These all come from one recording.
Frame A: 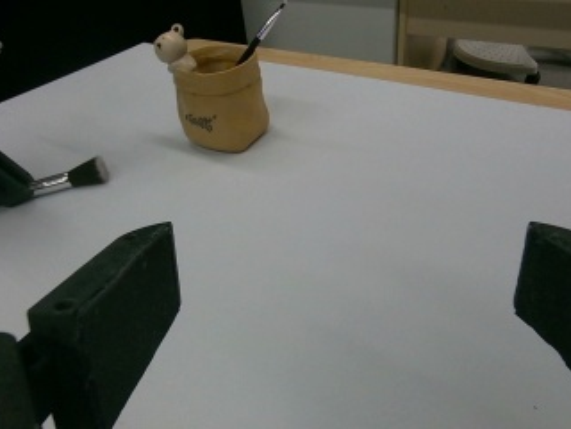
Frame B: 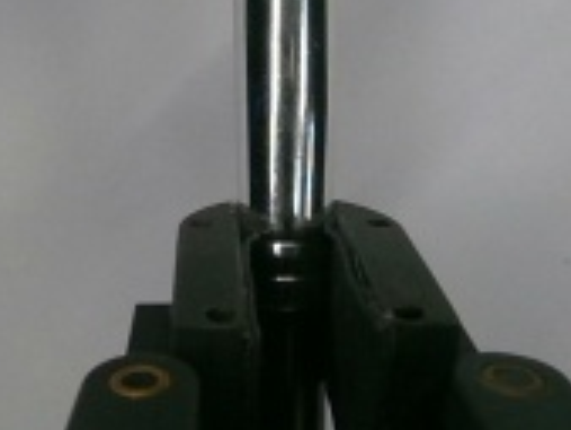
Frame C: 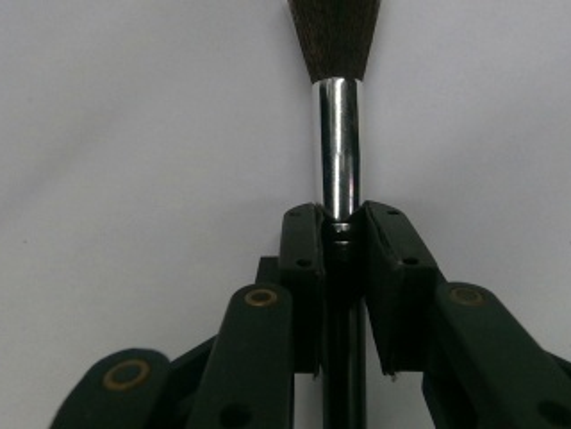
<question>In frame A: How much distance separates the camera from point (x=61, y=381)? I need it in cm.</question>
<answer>~6.5cm</answer>
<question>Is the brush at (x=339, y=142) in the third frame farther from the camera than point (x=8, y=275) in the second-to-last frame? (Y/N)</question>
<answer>N</answer>
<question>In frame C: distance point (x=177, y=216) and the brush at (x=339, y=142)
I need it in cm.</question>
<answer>~5.3cm</answer>
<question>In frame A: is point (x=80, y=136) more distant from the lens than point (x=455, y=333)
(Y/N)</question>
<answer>Y</answer>
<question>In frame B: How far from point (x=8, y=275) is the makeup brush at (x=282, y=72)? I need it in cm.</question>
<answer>~9.3cm</answer>
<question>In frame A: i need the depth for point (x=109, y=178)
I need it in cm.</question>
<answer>~36.1cm</answer>
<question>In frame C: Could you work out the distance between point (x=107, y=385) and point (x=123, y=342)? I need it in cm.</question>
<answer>~6.2cm</answer>
